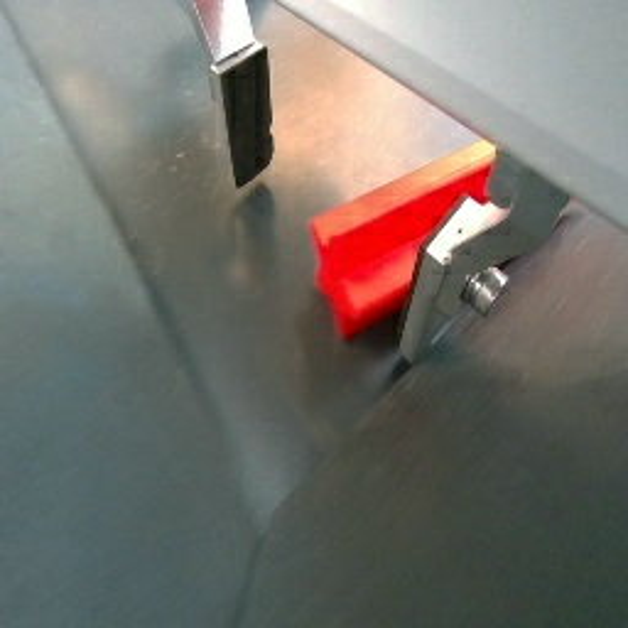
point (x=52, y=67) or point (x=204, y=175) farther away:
Point (x=52, y=67)
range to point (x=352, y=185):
7 in
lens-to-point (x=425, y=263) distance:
4 in
